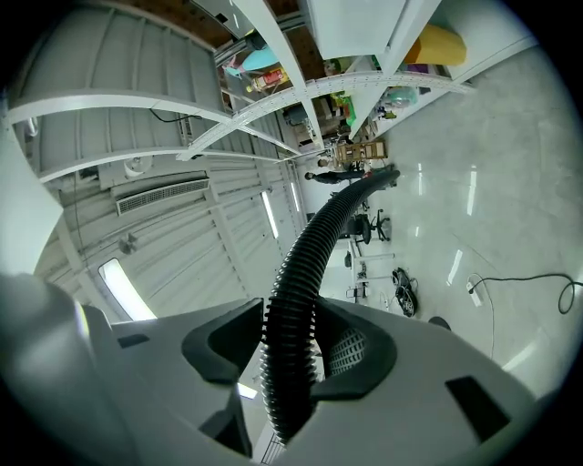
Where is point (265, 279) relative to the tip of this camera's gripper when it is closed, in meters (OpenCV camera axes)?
(-0.605, 1.260, 3.435)

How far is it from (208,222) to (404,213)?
9.925 feet

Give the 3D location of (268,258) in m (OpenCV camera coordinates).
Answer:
(-0.569, 0.767, 3.818)

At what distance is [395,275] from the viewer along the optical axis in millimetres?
1827

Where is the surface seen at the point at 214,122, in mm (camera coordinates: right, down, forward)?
(-720, -1060, 1042)

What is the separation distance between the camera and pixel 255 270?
319.1 cm

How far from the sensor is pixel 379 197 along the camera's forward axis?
2.582 metres

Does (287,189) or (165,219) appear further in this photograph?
(287,189)

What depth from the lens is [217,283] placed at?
2.123 m

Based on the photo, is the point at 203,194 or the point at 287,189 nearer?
the point at 203,194

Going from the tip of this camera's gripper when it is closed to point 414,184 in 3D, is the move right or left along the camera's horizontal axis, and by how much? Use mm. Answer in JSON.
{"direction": "right", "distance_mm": 1464}

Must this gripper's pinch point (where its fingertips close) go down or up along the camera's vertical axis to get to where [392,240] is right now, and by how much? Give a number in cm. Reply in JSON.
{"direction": "down", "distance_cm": 12.7}

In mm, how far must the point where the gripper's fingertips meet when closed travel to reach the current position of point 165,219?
2082

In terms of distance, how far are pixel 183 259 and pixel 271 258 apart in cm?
255.2

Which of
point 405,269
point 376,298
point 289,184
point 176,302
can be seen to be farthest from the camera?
point 289,184

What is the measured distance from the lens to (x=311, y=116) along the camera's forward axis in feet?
2.652

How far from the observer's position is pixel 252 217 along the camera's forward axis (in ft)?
11.021

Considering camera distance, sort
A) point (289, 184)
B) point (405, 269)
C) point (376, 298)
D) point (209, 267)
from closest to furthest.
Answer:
point (405, 269) < point (209, 267) < point (376, 298) < point (289, 184)

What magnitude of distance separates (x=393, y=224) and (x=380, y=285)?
1.850 m

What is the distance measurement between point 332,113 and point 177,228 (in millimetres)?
2628

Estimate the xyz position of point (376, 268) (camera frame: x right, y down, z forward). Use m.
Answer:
(2.424, 1.049, 3.344)

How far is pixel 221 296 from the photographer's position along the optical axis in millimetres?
2157

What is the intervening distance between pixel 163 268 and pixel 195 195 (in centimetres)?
118.5

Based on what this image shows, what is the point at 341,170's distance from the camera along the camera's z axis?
11.883 feet

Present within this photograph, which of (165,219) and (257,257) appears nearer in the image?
(165,219)

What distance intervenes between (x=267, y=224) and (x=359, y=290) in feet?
14.733

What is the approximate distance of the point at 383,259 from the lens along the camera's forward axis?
8.865ft
